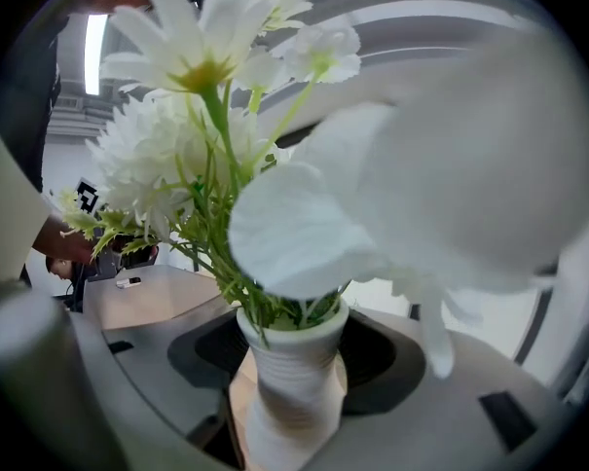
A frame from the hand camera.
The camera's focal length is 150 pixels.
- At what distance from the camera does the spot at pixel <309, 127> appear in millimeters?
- 855mm
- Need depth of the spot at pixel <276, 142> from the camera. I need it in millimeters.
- 1012mm
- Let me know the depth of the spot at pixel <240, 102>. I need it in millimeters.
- 806mm
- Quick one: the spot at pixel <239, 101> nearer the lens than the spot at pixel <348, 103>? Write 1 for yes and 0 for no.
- 0
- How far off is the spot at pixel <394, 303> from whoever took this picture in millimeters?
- 689mm
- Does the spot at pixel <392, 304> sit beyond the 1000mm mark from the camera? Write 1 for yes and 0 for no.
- 0
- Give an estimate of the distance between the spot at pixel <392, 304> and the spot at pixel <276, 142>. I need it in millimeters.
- 1338mm
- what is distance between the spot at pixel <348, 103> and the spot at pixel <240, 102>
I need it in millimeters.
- 740mm
